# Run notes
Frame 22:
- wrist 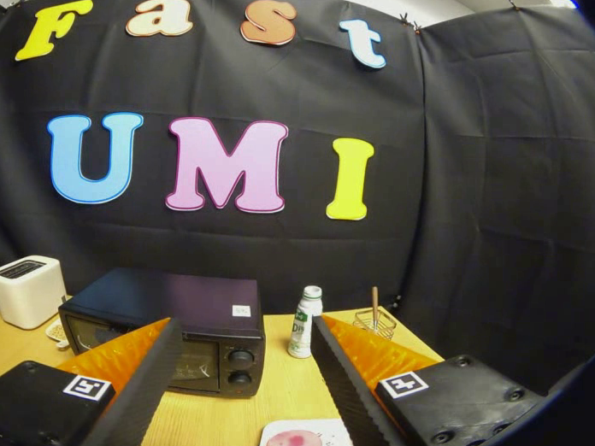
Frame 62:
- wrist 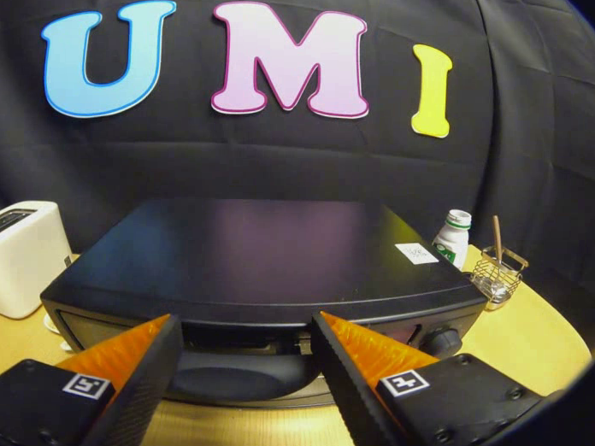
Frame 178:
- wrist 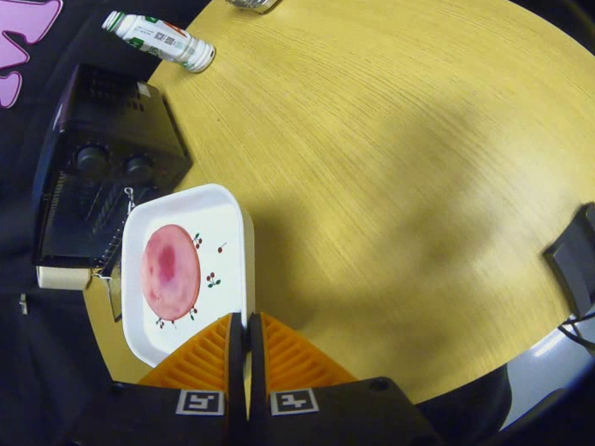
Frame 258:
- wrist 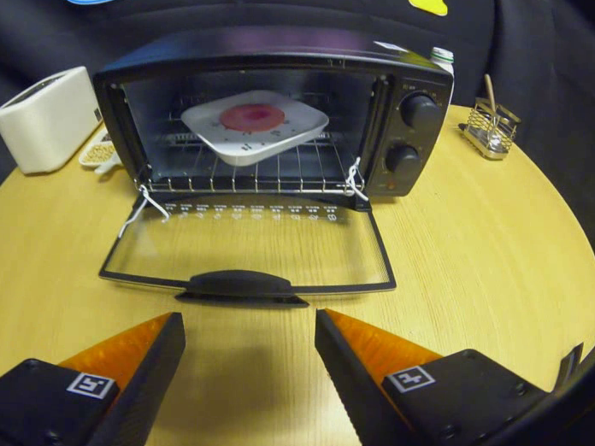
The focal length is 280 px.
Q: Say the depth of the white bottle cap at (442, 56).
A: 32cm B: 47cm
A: A
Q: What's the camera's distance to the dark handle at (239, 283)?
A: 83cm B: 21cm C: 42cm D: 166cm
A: B
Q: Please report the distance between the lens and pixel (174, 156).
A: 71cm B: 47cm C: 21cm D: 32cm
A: D
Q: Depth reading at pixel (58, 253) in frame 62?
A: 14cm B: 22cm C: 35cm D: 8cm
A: C
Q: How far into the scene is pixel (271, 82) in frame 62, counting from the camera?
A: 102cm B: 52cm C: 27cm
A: B
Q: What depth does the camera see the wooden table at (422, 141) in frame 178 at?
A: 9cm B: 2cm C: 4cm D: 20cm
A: D
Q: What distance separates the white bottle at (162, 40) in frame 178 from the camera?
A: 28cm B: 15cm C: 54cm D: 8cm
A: A
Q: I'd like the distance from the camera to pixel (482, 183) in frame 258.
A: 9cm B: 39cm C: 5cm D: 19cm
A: B
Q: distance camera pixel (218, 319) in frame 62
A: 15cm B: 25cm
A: A
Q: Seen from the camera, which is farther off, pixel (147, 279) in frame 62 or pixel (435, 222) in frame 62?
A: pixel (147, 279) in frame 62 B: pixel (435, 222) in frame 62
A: B
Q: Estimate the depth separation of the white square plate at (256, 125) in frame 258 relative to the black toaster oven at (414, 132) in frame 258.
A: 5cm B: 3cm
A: A
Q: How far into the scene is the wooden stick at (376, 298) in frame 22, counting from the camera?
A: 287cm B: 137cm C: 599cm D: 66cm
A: D
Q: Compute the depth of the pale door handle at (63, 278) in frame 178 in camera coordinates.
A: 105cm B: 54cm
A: B
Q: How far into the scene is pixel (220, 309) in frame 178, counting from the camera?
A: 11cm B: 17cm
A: B
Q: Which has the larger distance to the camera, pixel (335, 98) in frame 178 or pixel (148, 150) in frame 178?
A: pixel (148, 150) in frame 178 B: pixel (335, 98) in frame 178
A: A
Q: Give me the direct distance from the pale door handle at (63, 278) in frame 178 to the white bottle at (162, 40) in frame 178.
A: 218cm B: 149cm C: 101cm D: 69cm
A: D
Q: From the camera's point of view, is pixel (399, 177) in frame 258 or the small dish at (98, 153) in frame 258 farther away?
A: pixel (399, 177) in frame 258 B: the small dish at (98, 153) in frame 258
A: B
